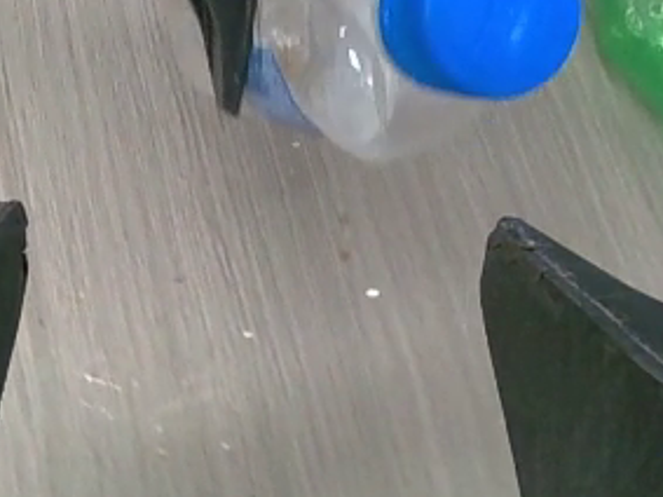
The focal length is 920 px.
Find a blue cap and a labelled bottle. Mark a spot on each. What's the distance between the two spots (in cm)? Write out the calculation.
Blue cap: pixel (479, 12), depth ≈ 15.2 cm
Labelled bottle: pixel (411, 15), depth ≈ 15.6 cm
Difference across the image ≈ 1.1 cm
Depth difference = 15.6 - 15.2 = 0.4 cm
Straight-line distance = √(difference across the image² + depth difference²) = √(1.1² + 0.4²) = 1.2 cm
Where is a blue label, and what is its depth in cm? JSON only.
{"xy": [258, 85], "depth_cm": 30.1}
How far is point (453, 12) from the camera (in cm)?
15.2
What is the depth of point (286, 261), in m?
0.43
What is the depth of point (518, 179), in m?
0.46
